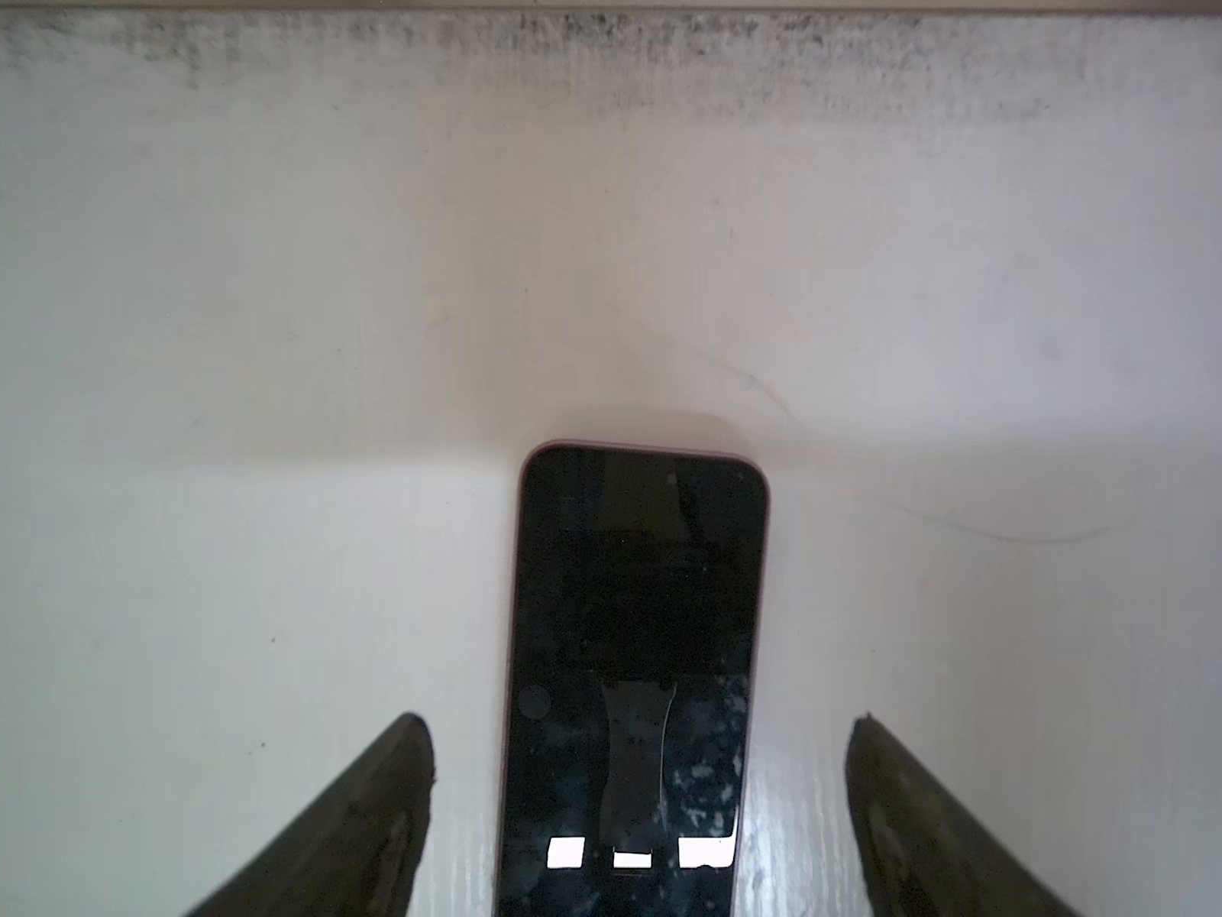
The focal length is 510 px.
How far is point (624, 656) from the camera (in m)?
0.149
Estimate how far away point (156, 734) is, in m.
0.153
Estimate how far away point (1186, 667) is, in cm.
15.7
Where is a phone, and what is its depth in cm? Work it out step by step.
Position in the image: (638, 558)
Edge pixels: (509, 677), (750, 696)
Size in the image = sqrt((750 - 509)^2 + (696 - 677)^2) = 242 px
Actual size: about 7.1 cm
Distance from the camera = focal length * actual size / size in the image = 510 * 7.1 / 242 = 15.0 cm
